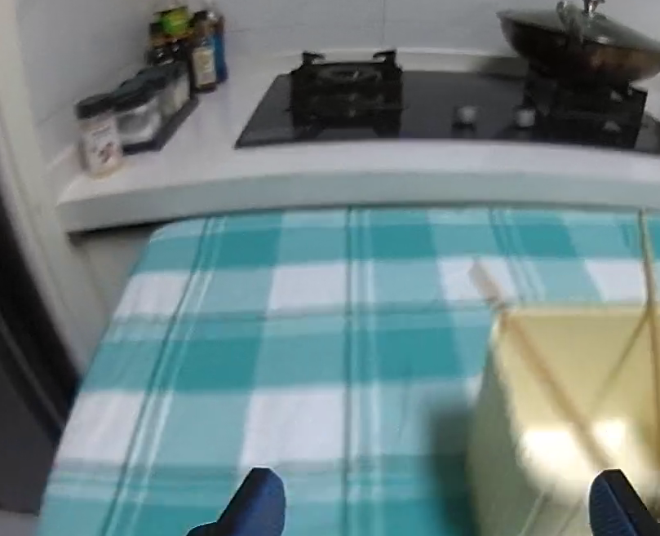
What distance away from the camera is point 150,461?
355 millimetres

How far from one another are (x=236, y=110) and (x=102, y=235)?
1.061ft

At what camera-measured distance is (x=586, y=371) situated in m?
0.30

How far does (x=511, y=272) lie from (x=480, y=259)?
0.126 feet

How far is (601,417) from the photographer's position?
331 millimetres

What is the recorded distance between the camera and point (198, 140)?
73.8 centimetres

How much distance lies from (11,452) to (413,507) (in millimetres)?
962

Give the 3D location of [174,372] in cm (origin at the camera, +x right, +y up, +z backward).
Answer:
(-14.3, -8.8, -43.2)

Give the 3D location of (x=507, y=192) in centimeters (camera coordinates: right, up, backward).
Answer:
(21.9, 9.9, -60.7)

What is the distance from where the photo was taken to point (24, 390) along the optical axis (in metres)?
0.75

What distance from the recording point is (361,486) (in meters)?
0.33

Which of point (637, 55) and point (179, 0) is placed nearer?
point (637, 55)

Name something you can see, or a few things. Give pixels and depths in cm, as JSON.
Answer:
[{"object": "cream tub", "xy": [626, 450], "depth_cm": 31.2}, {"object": "checked tablecloth", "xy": [292, 369], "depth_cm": 42.3}]

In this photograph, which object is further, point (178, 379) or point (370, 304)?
point (370, 304)

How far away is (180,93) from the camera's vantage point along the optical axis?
33.70 inches

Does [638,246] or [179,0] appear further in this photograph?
[179,0]

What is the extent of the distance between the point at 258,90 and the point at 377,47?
1.006 feet

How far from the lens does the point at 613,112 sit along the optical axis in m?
0.76
